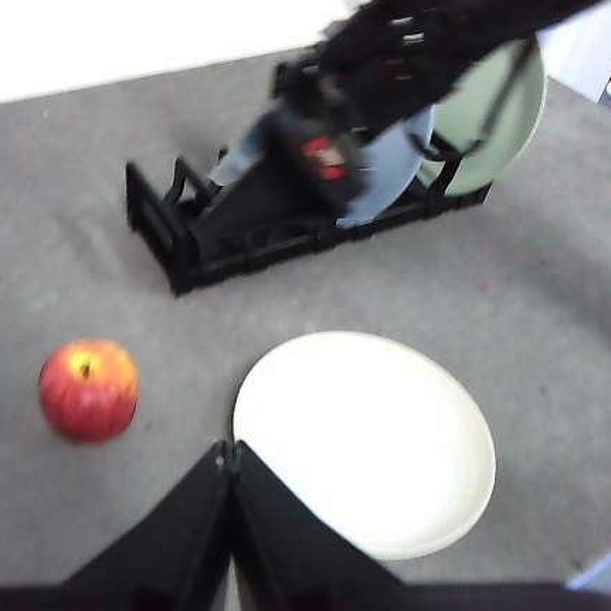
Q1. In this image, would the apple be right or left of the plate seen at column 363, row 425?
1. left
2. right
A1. 1. left

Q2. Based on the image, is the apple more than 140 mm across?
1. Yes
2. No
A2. 2. No

